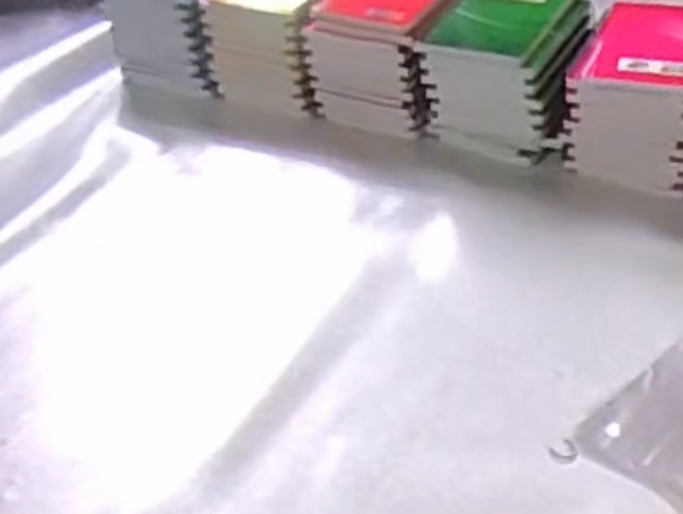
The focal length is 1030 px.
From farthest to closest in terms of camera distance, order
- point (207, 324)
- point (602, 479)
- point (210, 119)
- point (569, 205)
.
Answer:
1. point (210, 119)
2. point (569, 205)
3. point (207, 324)
4. point (602, 479)

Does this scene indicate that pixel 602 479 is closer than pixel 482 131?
Yes

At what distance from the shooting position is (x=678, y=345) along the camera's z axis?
586 millimetres

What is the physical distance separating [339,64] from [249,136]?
0.296 feet

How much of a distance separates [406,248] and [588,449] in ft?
0.700

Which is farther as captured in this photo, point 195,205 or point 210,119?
point 210,119

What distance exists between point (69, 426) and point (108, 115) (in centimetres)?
36.0

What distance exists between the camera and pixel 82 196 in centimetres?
74.7

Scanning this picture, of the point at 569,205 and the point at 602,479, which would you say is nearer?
the point at 602,479

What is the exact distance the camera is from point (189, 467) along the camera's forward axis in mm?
531

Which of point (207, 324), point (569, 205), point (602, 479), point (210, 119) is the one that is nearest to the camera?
point (602, 479)

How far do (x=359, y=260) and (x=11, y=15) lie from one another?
49.1 centimetres

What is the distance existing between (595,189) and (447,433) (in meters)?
0.259

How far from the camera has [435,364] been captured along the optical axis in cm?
58.7

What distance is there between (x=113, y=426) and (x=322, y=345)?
0.130 metres

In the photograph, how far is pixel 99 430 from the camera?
55.3 centimetres

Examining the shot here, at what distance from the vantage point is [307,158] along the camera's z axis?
0.779 meters

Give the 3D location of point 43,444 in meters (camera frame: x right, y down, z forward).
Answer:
(-0.156, 0.098, 0.546)

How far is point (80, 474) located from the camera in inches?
20.77

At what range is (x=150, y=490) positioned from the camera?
517 mm

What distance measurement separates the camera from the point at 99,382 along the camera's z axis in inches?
23.08

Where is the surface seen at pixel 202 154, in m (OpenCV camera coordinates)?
(-0.105, -0.077, 0.793)

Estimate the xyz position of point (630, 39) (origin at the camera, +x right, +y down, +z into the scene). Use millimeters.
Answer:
(197, -148, 696)
